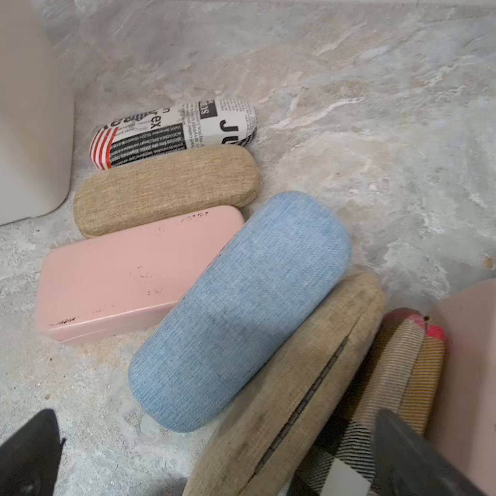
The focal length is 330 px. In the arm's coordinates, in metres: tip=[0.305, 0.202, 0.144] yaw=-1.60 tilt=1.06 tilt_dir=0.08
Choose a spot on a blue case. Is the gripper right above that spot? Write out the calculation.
Blue case: at (282, 263)
Spot straight below the gripper: (239, 443)
Offset right in the picture ≈ 0.029 m
Offset up in the picture ≈ 0.081 m
Picture right, in the arm's axes = (cos(yaw), sin(yaw)) = (cos(-1.60), sin(-1.60)) = (-0.029, -1.000)
Picture up, in the arm's axes = (-sin(yaw), cos(yaw)) = (1.000, -0.029)
Move = offset right × picture right + offset up × picture up = 0.029 × (-0.029, -1.000) + 0.081 × (1.000, -0.029) = (0.080, -0.031) m
Goal = tip + move = (0.305, 0.202) + (0.080, -0.031) = (0.385, 0.171) m
Distance to move = √(0.080² + (-0.031)²) = 0.086 m
Lined up (within 0.02 m)? 0.086 ≥ 0.02, so no
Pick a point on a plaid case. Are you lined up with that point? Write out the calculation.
Plaid case: at (397, 378)
Spot straight below the gripper: (239, 443)
Offset right in the picture ≈ 0.076 m
Offset up in the picture ≈ 0.025 m
Picture right, in the arm's axes = (cos(yaw), sin(yaw)) = (cos(-1.60), sin(-1.60)) = (-0.029, -1.000)
Picture up, in the arm's axes = (-sin(yaw), cos(yaw)) = (1.000, -0.029)
Move = offset right × picture right + offset up × picture up = 0.076 × (-0.029, -1.000) + 0.025 × (1.000, -0.029) = (0.023, -0.077) m
Goal = tip + move = (0.305, 0.202) + (0.023, -0.077) = (0.328, 0.125) m
Distance to move = √(0.023² + (-0.077)²) = 0.080 m
Lined up (within 0.02 m)? 0.080 ≥ 0.02, so no
